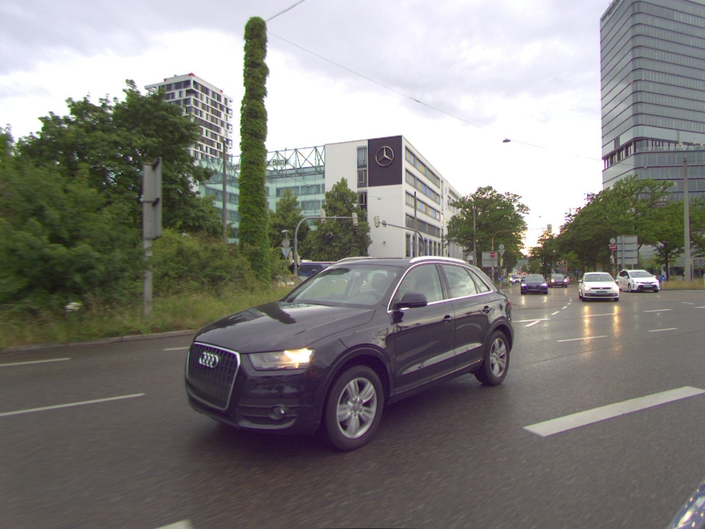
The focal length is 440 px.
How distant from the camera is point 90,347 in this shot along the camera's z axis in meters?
9.06

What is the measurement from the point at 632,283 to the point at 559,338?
26602mm

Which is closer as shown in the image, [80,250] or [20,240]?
[20,240]

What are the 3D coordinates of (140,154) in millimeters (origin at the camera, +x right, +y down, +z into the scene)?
(-13073, -6554, 27601)

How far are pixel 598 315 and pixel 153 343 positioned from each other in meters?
12.3

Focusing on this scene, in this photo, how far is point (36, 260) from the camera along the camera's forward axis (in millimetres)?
9434

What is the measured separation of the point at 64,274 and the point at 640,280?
32.6m

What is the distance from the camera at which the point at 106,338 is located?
31.3ft

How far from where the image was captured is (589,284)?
70.4 feet

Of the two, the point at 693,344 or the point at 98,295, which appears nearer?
the point at 693,344

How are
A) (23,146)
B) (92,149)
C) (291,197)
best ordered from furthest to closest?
(291,197)
(23,146)
(92,149)

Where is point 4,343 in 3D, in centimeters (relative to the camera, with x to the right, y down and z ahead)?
(-663, 144, 865)

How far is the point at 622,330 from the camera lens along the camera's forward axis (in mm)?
9748

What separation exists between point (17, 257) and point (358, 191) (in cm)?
6180

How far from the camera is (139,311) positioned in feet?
40.9

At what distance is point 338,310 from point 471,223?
6797 cm

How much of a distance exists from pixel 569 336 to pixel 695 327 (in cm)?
361

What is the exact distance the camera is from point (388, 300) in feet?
13.9

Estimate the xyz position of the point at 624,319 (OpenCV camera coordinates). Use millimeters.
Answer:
(7654, 1478, 11991)

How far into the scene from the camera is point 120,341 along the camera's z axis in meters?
9.68

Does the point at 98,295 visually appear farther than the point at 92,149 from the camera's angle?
No

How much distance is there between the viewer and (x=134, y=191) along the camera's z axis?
31.2 metres

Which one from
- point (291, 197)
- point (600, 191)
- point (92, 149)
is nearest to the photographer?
point (92, 149)
